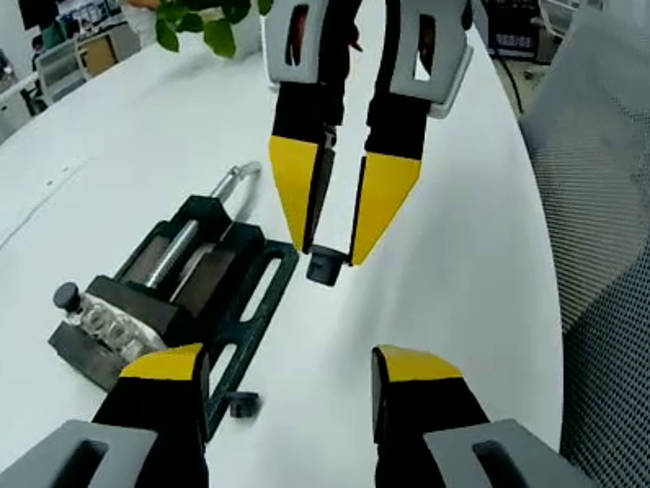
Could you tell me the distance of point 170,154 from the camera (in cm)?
38.6

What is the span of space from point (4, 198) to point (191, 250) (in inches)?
19.17

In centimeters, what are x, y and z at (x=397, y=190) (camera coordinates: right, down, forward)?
(2.7, -1.9, 12.4)

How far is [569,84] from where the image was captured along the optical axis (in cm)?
24.8

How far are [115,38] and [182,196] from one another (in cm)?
528.8

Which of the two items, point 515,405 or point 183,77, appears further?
point 183,77

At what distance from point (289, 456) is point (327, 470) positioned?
21 mm

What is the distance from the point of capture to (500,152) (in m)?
0.304

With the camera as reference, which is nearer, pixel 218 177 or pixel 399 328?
pixel 399 328

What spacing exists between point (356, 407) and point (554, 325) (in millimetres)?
130

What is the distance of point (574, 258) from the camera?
0.739 ft

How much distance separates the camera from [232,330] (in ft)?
0.665

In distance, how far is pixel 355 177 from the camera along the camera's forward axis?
0.303 m

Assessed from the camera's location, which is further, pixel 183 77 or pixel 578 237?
pixel 183 77

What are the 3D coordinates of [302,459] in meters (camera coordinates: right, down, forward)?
(-0.008, 0.109, 0.150)

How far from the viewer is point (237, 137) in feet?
1.269

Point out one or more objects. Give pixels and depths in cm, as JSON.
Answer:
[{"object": "stopper", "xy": [324, 265], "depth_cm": 13.9}]

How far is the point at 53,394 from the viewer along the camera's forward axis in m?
0.173
